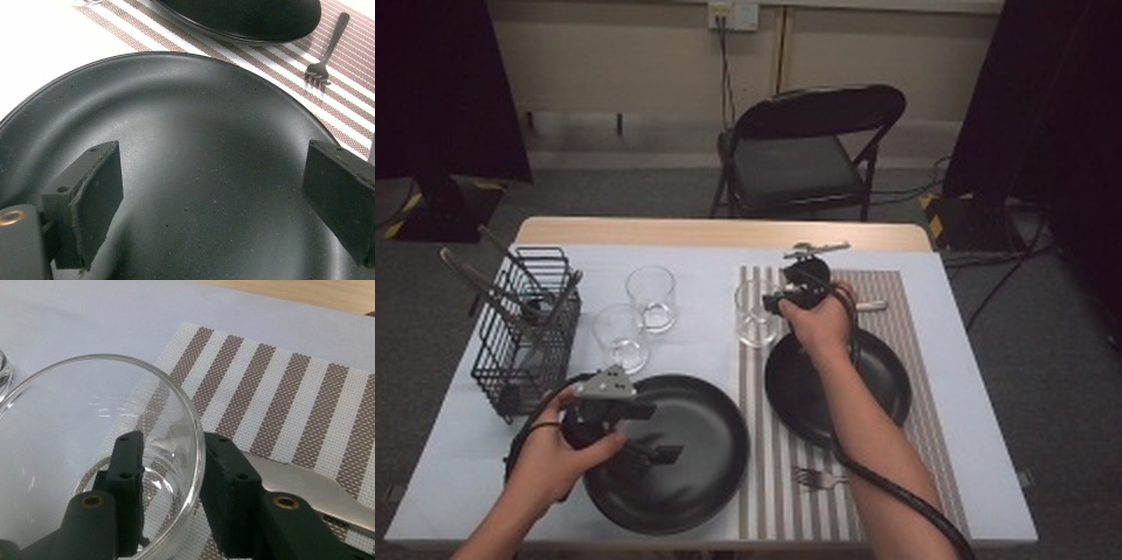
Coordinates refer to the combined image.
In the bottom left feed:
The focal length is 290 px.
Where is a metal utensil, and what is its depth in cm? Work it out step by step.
Location: (329, 495)
Edge pixels: (328, 515), (341, 487)
Span in the image = sqrt((341 - 328)^2 + (515 - 487)^2) = 31 px
Real span: about 1.6 cm
Depth = focal length * real span / span in the image = 290 * 1.6 / 31 = 15.0 cm
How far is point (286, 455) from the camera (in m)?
0.160
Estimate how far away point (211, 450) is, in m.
0.091
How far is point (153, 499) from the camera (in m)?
0.162
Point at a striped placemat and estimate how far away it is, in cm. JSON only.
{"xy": [329, 400], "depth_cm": 17.1}
